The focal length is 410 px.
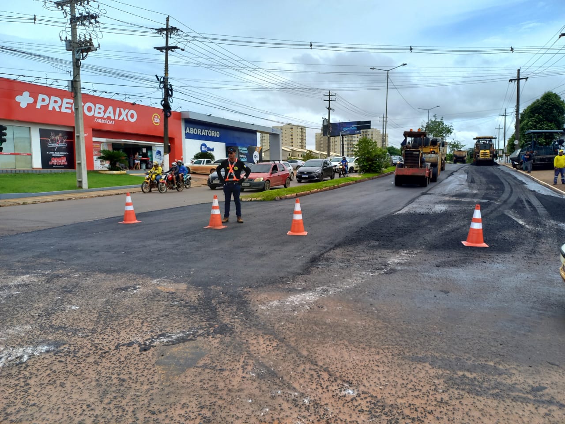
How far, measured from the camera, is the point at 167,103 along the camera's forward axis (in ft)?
97.1

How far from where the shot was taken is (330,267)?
6328mm

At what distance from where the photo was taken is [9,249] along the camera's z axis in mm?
7727

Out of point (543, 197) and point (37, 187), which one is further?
point (37, 187)

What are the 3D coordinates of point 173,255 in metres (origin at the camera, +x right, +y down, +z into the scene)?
(-1.88, 0.75, 7.13)

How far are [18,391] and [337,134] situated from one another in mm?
78703

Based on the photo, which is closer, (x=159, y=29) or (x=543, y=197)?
(x=543, y=197)

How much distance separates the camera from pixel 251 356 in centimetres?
344

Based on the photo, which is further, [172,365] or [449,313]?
[449,313]

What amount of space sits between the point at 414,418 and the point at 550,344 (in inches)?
73.0

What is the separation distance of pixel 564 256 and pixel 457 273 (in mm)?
1870

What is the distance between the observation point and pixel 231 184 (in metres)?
10.4

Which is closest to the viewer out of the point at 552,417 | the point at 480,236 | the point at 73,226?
the point at 552,417

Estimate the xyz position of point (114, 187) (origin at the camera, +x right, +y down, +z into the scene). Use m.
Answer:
(-10.20, -1.52, 25.08)

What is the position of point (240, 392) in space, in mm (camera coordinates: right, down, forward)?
(-300, 1282, 2930)

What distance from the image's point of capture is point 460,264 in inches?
257

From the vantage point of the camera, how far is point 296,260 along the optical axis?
22.2 ft

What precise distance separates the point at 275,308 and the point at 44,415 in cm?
237

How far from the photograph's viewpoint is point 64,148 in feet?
97.7

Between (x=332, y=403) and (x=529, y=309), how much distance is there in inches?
116

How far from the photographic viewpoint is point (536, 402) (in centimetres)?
281

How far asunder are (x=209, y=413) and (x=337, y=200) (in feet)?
43.4

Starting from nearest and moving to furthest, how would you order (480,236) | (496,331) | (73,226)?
(496,331) → (480,236) → (73,226)
